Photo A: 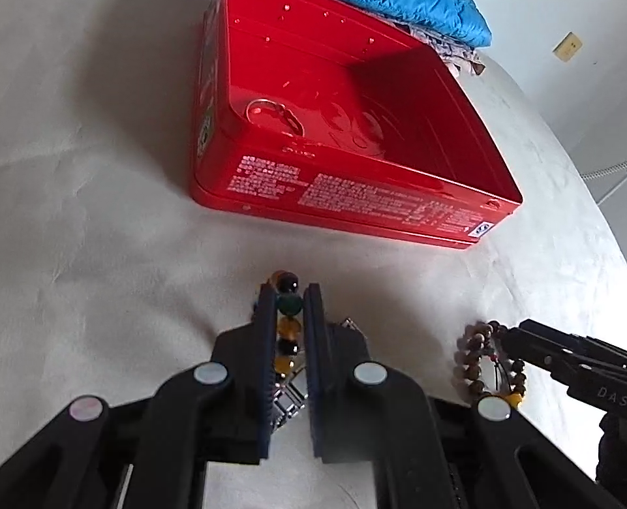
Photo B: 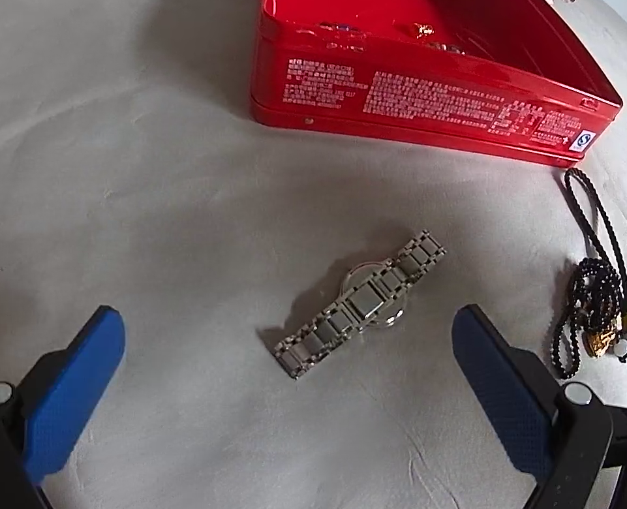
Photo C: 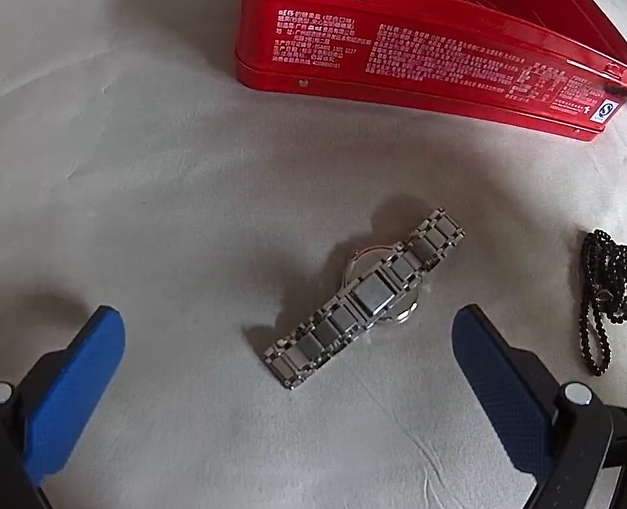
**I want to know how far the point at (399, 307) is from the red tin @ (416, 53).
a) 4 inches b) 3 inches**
a

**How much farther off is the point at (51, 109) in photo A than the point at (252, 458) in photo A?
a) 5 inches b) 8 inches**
a

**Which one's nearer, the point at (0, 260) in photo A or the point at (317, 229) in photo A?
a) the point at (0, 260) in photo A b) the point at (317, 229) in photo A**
a

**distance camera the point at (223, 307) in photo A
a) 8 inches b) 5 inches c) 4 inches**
a

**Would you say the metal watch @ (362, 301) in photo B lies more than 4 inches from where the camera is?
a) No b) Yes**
b

